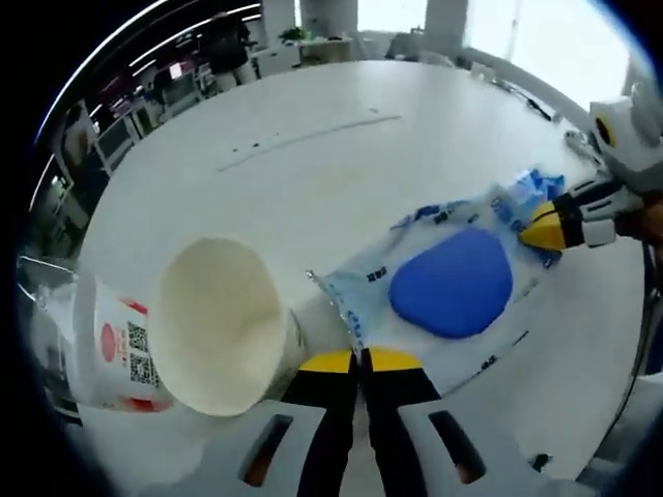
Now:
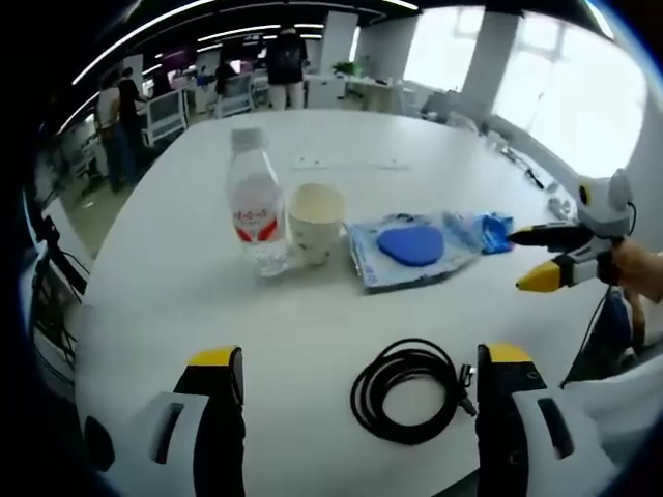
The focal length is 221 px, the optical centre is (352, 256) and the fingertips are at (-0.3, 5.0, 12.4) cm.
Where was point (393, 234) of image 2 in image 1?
[417, 269]
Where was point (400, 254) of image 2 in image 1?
[437, 316]
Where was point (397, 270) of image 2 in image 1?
[435, 358]
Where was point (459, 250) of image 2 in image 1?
[528, 266]
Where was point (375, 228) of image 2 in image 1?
[379, 264]
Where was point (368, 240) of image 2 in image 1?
[369, 302]
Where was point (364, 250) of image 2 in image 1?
[362, 328]
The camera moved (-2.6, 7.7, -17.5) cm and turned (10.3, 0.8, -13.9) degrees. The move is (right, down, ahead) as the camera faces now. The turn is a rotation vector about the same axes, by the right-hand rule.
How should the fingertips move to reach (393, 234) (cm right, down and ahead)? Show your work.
In image 1: (417, 269)
Lens distortion: small
Corrected for the turn = (417, 269) rotated by (-10.3, -0.8, 13.9) degrees = (406, 325)
Disparity in y = 325 - 234 = 91 px
Pixels from centre = 325 - 256 = 69 px
Depth = (focal length * move down - pixels from centre * move ahead) / disparity = (221 * 7.7 - 69 * (-17.5)) / 91 = (1701.7 - (-1207.5)) / 91 = 2909.2 / 91 = 32.0 cm
Right of the camera = (x - centre x) * depth / focal length = (393 - 352) * 32.0 / 221 = 5.9 cm
Down from the camera = (y - centre y) * depth / focal length = (234 - 256) * 32.0 / 221 = -3.2 cm
Offset = (right, down, depth) - fingertips = (5.9, -3.2, 32.0) - (-0.3, 5.0, 12.4) = (6.2, -8.2, 19.6) cm
Between the fingers? no
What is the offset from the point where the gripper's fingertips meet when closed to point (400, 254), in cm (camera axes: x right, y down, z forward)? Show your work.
In image 1: (437, 316)
Lens distortion: small
Corrected for the turn = (437, 316) rotated by (-10.3, -0.8, 13.9) degrees = (417, 381)
Disparity in y = 381 - 254 = 127 px
Pixels from centre = 381 - 256 = 125 px
Depth = (focal length * move down - pixels from centre * move ahead) / disparity = (221 * 7.7 - 125 * (-17.5)) / 127 = (1701.7 - (-2187.5)) / 127 = 3889.2 / 127 = 30.6 cm
Right of the camera ≈ 6.8 cm
Down from the camera ≈ -0.3 cm
Offset = (right, down, depth) - fingertips = (6.8, -0.3, 30.6) - (-0.3, 5.0, 12.4) = (7.1, -5.3, 18.2) cm
Between the fingers? no
